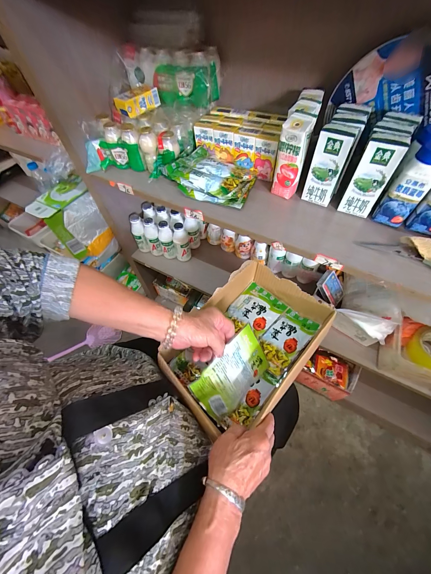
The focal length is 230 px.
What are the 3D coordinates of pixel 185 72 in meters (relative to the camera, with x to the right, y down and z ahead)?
(-0.060, -0.430, 0.471)

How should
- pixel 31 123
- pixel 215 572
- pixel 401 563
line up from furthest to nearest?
pixel 401 563 > pixel 31 123 > pixel 215 572

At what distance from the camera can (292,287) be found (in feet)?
1.647

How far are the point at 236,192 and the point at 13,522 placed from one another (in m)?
0.497

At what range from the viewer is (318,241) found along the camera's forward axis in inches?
17.24

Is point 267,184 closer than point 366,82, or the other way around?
point 366,82

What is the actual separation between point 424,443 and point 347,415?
9.82 inches

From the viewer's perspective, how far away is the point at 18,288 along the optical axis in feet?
0.869

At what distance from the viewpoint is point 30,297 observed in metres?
0.279

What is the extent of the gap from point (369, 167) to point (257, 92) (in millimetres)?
340

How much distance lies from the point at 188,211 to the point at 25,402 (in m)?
0.403

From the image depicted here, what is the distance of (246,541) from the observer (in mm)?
722

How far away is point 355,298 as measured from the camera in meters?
0.611

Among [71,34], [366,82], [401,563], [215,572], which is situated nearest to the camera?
[215,572]

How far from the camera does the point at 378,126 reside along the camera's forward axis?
0.370 metres

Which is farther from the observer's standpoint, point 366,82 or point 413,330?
point 413,330

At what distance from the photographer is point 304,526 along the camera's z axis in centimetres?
74.9

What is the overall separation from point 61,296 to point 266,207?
391mm

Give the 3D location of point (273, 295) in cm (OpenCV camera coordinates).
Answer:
(13.6, 2.0, 55.3)

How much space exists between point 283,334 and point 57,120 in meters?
0.658

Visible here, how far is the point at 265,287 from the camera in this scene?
0.556 metres

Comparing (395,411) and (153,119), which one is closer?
(153,119)

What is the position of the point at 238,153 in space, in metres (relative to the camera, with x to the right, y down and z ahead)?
(0.048, -0.284, 0.498)
